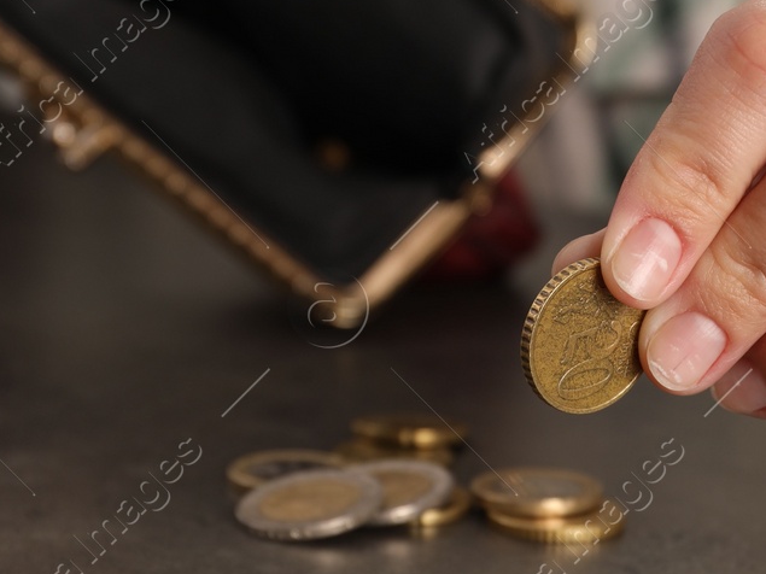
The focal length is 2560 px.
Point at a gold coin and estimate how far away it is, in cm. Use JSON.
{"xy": [579, 343], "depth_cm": 36.9}
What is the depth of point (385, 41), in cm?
50.8
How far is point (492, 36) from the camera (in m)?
0.50
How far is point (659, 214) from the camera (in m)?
0.36
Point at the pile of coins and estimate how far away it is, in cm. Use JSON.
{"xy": [410, 488], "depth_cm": 39.8}
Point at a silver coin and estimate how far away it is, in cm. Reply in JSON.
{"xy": [309, 504], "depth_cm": 39.0}
